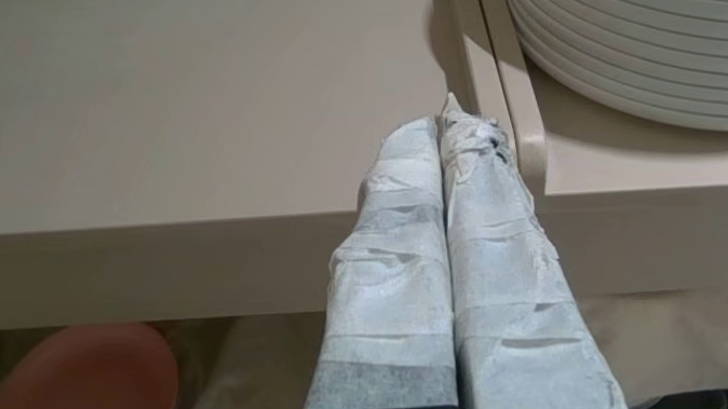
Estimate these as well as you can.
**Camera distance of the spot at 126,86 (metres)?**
0.431

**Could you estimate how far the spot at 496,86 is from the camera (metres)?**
0.363

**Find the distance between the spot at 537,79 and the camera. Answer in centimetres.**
39.9

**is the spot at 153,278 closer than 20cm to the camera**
no

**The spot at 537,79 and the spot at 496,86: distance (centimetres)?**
4.9

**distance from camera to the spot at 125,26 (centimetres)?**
48.2

